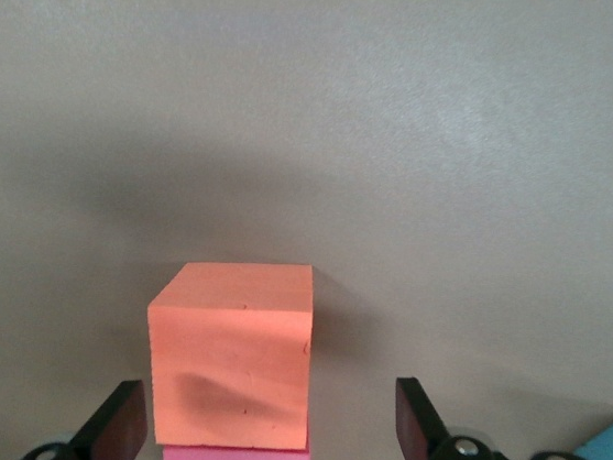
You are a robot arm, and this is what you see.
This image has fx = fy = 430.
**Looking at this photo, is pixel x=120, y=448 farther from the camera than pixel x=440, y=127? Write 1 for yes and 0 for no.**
0

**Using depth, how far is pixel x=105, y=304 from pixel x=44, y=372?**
5.4 centimetres.

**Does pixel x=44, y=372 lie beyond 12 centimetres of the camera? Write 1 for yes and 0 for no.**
1

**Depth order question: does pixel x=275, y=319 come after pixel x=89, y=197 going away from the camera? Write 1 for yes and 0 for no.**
0

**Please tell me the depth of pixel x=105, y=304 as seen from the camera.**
21.6 centimetres.

